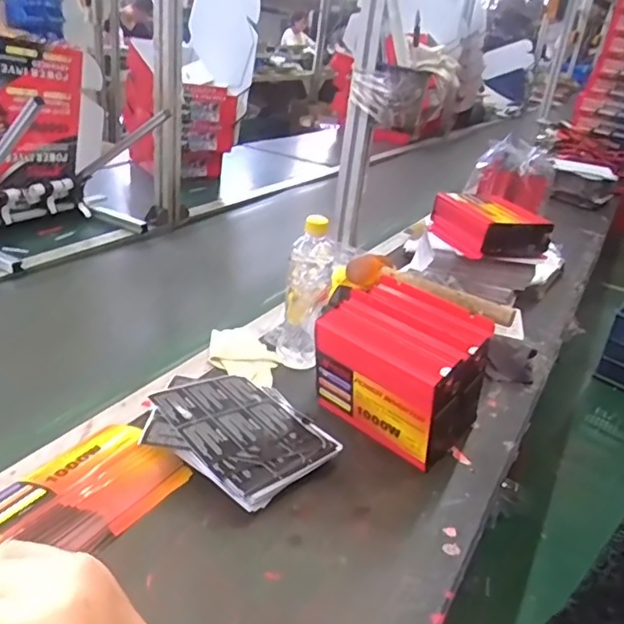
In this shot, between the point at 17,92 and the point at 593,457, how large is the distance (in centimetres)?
178.2

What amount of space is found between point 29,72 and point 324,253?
686 mm

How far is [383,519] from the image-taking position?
611 mm

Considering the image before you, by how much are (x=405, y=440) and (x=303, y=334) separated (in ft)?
0.781

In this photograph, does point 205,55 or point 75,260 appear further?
point 205,55

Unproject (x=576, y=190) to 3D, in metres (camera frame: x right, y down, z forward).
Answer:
(0.770, -0.354, 1.712)

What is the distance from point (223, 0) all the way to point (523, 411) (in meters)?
1.179

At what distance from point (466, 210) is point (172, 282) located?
1.947ft

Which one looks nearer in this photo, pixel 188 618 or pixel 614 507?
pixel 188 618

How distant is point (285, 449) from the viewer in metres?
0.628

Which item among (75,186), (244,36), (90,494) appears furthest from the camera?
(244,36)

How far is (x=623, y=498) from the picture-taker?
169.8 cm

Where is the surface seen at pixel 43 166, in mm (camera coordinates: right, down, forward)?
(-534, -290, 1169)

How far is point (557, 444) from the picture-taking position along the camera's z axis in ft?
5.973

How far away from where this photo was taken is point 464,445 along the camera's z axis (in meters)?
0.715

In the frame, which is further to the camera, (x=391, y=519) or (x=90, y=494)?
(x=391, y=519)

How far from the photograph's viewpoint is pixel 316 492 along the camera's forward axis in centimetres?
62.2

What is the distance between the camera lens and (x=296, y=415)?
0.687 metres

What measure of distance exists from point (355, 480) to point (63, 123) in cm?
90.5

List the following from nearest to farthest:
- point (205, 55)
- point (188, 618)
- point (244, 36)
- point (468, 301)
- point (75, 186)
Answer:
point (188, 618)
point (468, 301)
point (75, 186)
point (244, 36)
point (205, 55)

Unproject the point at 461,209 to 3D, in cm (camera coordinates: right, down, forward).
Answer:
(25.8, -17.7, 101.8)

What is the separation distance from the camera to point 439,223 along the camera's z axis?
1074 millimetres

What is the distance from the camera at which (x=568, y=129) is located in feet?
6.569
